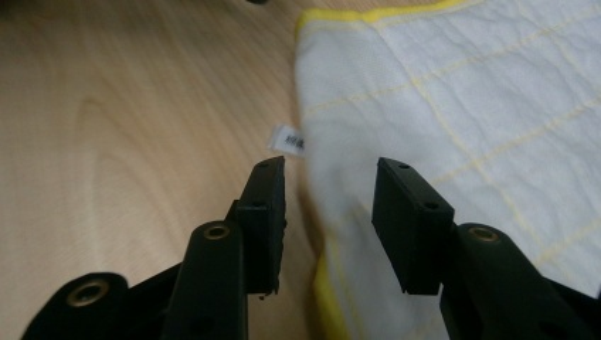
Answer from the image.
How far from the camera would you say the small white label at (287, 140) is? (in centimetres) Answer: 13.3
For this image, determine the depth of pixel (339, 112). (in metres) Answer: 0.141
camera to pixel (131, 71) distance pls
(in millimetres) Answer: 138
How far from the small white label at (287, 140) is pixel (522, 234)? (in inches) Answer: 4.2
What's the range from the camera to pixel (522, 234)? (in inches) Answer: 5.0
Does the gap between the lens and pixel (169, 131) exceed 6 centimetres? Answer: Yes
